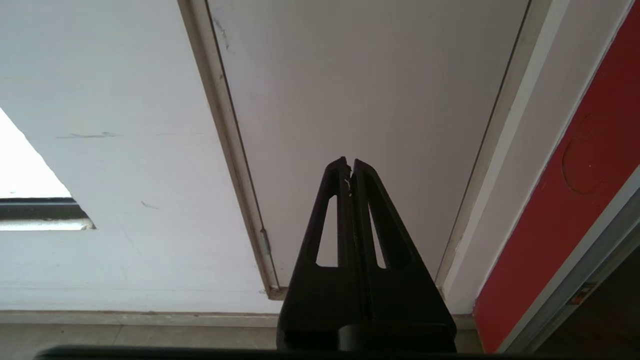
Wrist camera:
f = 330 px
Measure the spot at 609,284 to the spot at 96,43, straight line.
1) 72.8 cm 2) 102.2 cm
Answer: 2)
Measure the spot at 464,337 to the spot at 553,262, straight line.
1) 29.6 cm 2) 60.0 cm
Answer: 2)
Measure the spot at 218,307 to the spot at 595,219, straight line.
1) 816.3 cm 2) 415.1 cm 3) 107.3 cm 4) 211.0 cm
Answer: 3)
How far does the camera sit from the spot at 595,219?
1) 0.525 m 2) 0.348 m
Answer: 1)
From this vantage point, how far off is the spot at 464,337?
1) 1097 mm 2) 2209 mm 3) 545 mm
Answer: 1)
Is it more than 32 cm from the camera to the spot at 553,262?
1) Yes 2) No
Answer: 1)
